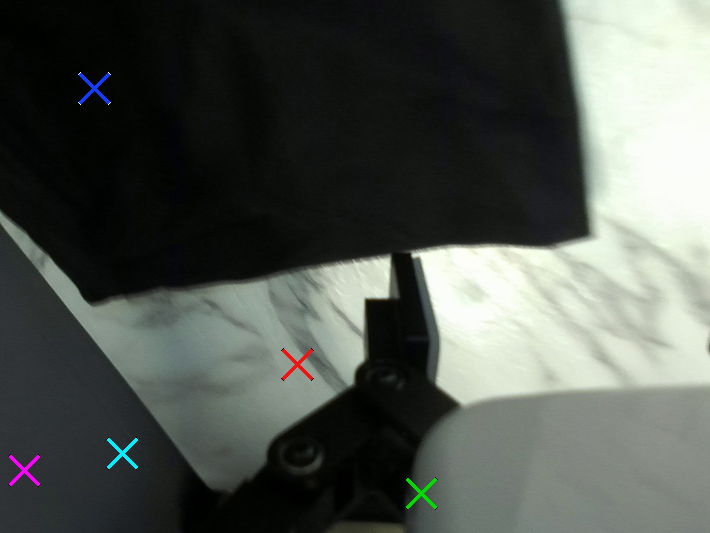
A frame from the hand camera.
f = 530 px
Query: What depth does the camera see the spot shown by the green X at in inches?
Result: 2.7 inches
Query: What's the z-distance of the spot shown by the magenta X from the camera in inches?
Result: 14.6 inches
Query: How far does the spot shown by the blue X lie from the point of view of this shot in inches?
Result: 10.8 inches
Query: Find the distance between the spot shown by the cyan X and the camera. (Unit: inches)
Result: 17.1 inches
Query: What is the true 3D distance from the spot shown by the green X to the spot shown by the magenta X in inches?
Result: 15.9 inches
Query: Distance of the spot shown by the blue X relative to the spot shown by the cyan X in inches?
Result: 11.8 inches
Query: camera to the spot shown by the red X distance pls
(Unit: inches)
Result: 13.8 inches
